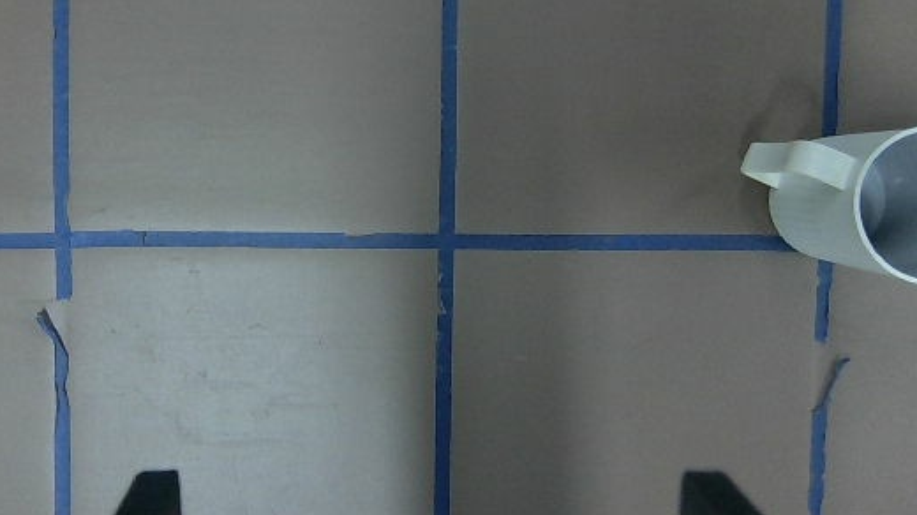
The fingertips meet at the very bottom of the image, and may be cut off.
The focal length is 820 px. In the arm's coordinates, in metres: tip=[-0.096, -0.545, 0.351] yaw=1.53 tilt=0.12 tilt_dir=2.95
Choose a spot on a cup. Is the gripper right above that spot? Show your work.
Cup: at (843, 203)
Going straight down, the gripper lands at: (376, 293)
Offset right in the picture ~ 0.242 m
Offset up in the picture ~ 0.052 m
Picture right, in the arm's axes = (cos(yaw), sin(yaw)) = (cos(1.53), sin(1.53)) = (0.041, 0.999)
Picture up, in the arm's axes = (-sin(yaw), cos(yaw)) = (-0.999, 0.041)
Move = offset right * picture right + offset up * picture up = 0.242 * (0.041, 0.999) + 0.052 * (-0.999, 0.041) = (-0.042, 0.244) m
Target = tip + move = (-0.096, -0.545) + (-0.042, 0.244) = (-0.138, -0.301) m
Length of the move = sqrt((-0.042)**2 + 0.244**2) = 0.248 m
Lined up (within 0.02 m)? 0.248 >= 0.02, so no
